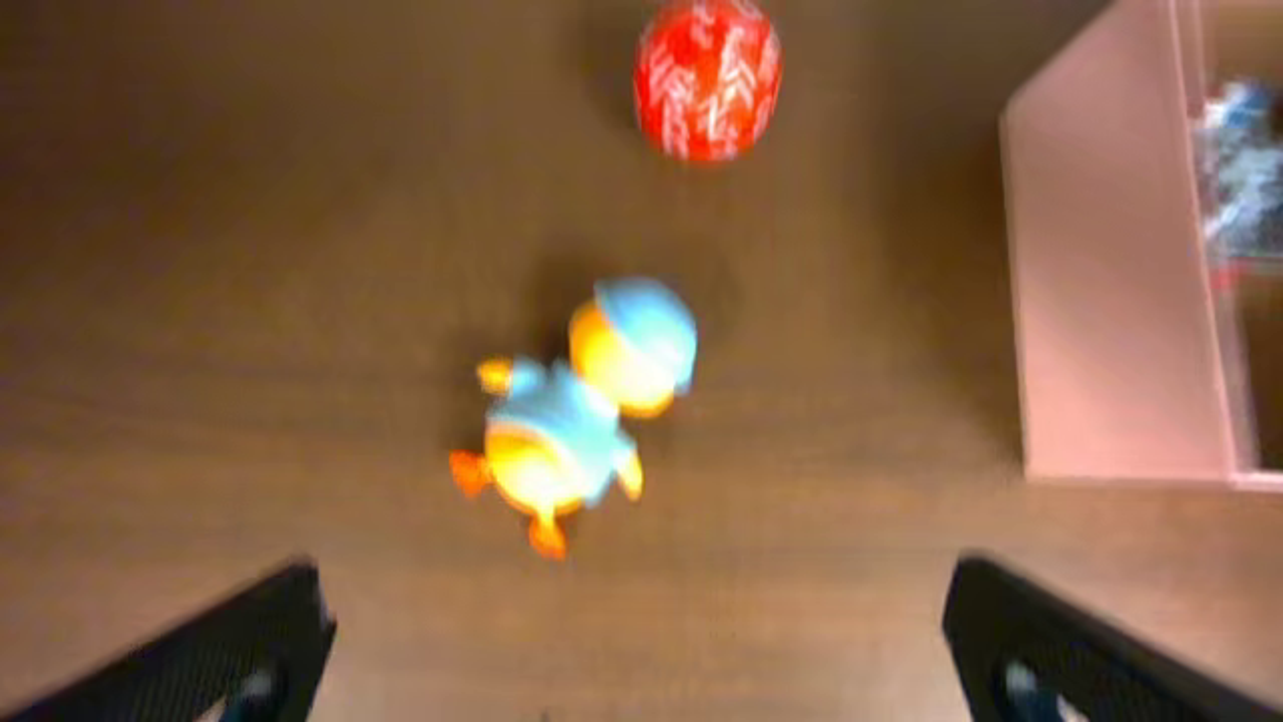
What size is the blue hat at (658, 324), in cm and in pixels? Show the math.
Actual size ≈ 4.8 cm
Edge pixels: (613, 279), (694, 360)
Size in the image = √((694 - 613)² + (360 - 279)²) = 115 px
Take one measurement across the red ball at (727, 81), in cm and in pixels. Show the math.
Actual size ≈ 6.5 cm
Edge pixels: (634, 81), (780, 81)
Size in the image = 780 - 634 = 146 px
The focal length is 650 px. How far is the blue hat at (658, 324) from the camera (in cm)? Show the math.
Distance from the camera = focal length × actual size / size in the image = 650 × 4.8 / 115 = 27.1 cm
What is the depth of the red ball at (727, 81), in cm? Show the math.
Distance from the camera = focal length × actual size / size in the image = 650 × 6.5 / 146 = 28.9 cm
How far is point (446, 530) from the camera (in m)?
0.29
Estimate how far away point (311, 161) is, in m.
0.32
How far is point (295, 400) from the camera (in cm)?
30.3
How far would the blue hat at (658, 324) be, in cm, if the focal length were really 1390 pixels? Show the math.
Distance from the camera = focal length × actual size / size in the image = 1390 × 4.8 / 115 = 58.0 cm
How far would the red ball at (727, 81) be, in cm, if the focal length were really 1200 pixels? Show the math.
Distance from the camera = focal length × actual size / size in the image = 1200 × 6.5 / 146 = 53.4 cm
